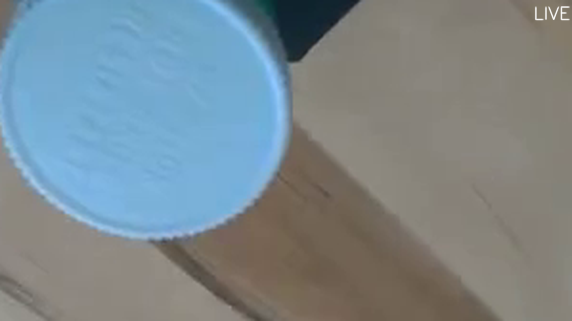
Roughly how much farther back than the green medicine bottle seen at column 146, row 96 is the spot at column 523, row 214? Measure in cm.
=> Approximately 7.1 cm.
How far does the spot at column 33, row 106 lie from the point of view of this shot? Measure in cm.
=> Approximately 6.0 cm.
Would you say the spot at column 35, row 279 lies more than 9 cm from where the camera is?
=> Yes.
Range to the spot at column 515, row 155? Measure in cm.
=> Approximately 12.4 cm.
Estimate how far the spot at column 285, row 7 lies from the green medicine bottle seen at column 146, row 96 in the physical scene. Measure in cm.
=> Approximately 3.1 cm.
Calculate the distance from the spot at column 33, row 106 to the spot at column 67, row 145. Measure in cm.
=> Approximately 0.5 cm.
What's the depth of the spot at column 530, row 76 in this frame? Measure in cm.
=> Approximately 11.6 cm.
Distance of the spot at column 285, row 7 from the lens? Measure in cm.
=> Approximately 8.3 cm.
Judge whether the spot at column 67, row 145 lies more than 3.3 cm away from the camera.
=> Yes.
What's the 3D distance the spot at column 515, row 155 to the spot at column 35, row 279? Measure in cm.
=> Approximately 11.1 cm.
